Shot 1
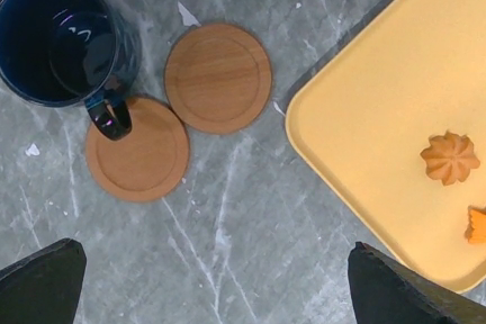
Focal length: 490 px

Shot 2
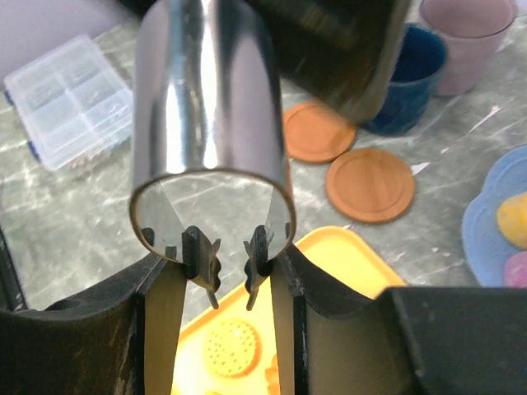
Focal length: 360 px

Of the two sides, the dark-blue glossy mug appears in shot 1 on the left.
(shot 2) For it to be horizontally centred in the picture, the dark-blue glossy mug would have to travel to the left.
